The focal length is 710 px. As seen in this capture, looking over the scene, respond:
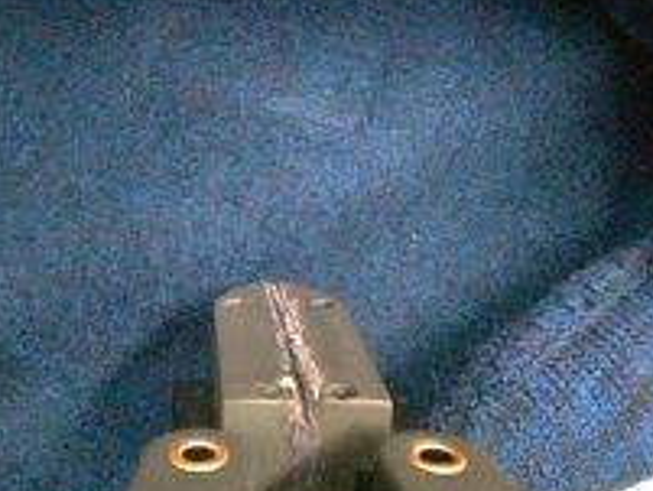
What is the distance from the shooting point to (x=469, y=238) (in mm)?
121

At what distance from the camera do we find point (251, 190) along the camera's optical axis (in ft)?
0.369

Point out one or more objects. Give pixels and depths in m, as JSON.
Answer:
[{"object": "blue sweater", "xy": [60, 186], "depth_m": 0.106}]

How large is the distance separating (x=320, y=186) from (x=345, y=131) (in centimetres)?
1.1

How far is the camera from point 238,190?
0.367 ft

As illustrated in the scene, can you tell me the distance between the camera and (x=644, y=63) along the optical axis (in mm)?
135

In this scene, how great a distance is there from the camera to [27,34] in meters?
0.110

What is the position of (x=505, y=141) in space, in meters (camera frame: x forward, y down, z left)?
(0.128, -0.017, -0.030)

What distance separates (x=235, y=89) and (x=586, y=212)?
0.062 meters

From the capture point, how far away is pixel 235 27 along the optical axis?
4.70 inches

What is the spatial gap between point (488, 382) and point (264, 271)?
3.6 centimetres

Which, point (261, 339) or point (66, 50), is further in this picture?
point (66, 50)

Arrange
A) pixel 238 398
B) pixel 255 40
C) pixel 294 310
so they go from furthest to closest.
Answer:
pixel 255 40 → pixel 294 310 → pixel 238 398

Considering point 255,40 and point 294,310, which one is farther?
point 255,40

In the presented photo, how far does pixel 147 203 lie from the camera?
0.108 metres

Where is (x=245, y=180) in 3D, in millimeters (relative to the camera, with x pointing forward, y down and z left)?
(113, -10, 13)

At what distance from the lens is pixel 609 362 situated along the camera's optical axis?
0.107m

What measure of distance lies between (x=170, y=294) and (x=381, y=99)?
5.0cm
